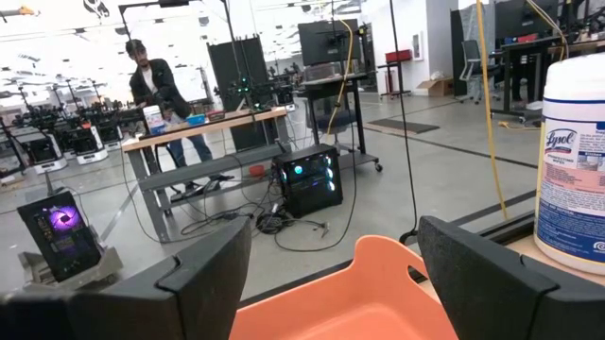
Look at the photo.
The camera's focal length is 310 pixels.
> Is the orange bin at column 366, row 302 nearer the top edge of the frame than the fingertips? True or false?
False.
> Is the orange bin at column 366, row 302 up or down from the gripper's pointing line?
down
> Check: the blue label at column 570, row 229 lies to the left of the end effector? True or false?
False.
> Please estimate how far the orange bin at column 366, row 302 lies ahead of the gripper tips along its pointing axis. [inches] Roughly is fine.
6
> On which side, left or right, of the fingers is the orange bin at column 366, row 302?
right
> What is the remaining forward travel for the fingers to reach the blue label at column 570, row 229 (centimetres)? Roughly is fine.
14
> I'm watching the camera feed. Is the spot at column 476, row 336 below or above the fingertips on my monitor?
Below.
